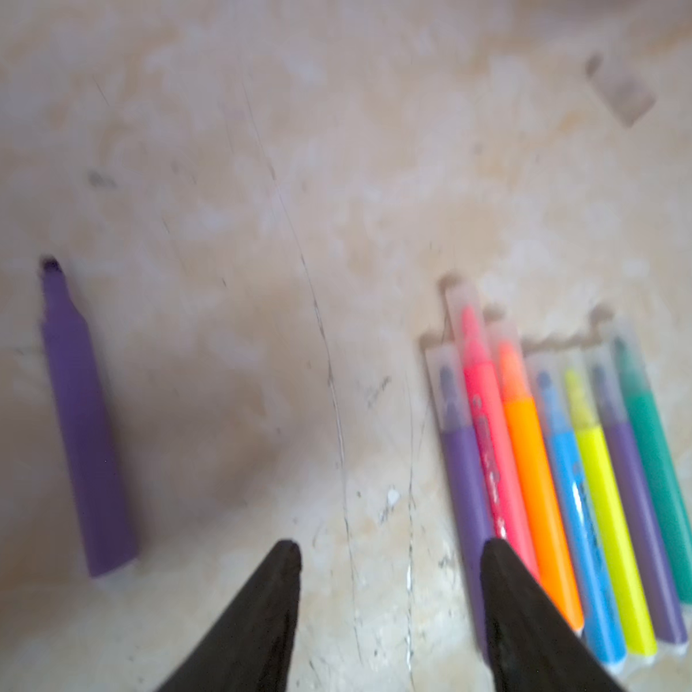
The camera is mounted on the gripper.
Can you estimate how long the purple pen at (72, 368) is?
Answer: 0.117m.
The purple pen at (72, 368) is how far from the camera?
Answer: 0.151m.
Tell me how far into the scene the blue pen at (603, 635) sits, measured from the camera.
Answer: 0.165m.
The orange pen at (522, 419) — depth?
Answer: 0.176m.
